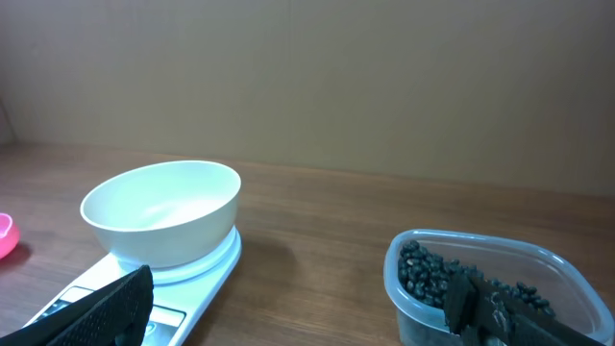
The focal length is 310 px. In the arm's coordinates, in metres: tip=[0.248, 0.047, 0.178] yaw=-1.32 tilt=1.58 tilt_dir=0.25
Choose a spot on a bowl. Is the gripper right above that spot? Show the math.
Bowl: pixel (159, 211)
Going straight down, the gripper lands: below the image
Offset right in the image ≈ -0.192 m
Offset up in the image ≈ 0.272 m
Image right, in the arm's axes = (cos(yaw), sin(yaw)) = (cos(-1.32), sin(-1.32)) = (0.248, -0.969)
Image up, in the arm's axes = (-sin(yaw), cos(yaw)) = (0.969, 0.248)
Move = offset right × image right + offset up × image up = -0.192 × (0.248, -0.969) + 0.272 × (0.969, 0.248) = (0.216, 0.254) m
Goal = tip + move = (0.248, 0.047) + (0.216, 0.254) = (0.464, 0.301) m
Length of the move = √(0.216² + 0.254²) = 0.333 m
Lined up (within 0.02 m)? 0.333 ≥ 0.02, so no
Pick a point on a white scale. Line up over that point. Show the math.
White scale: pixel (186, 283)
Going straight down, the gripper lands: below the image
Offset right in the image ≈ -0.125 m
Offset up in the image ≈ 0.173 m
Image right, in the arm's axes = (cos(yaw), sin(yaw)) = (cos(-1.32), sin(-1.32)) = (0.248, -0.969)
Image up, in the arm's axes = (-sin(yaw), cos(yaw)) = (0.969, 0.248)
Move = offset right × image right + offset up × image up = -0.125 × (0.248, -0.969) + 0.173 × (0.969, 0.248) = (0.137, 0.164) m
Goal = tip + move = (0.248, 0.047) + (0.137, 0.164) = (0.385, 0.211) m
Length of the move = √(0.137² + 0.164²) = 0.214 m
Lined up before moving (within 0.02 m)? 0.214 ≥ 0.02, so no
